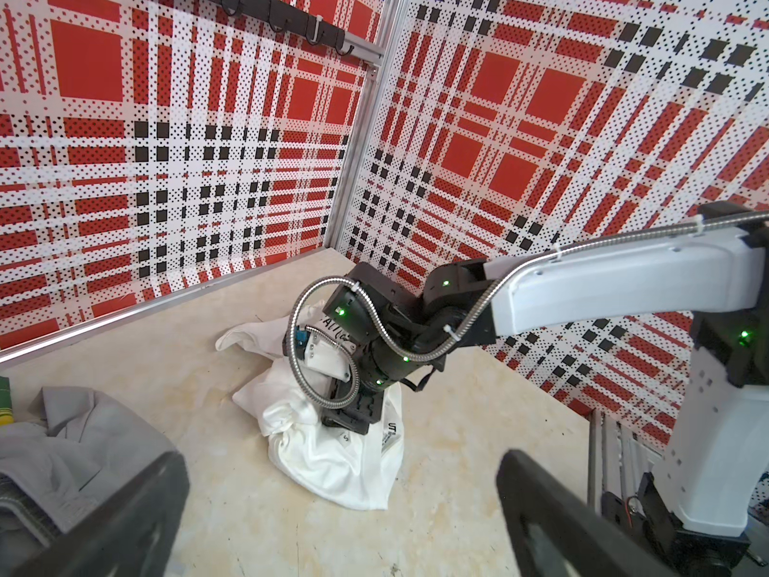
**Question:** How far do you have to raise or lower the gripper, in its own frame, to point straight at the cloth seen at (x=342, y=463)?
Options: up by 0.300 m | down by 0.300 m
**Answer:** down by 0.300 m

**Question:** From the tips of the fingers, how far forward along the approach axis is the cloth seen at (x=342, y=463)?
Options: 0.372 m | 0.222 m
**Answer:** 0.222 m

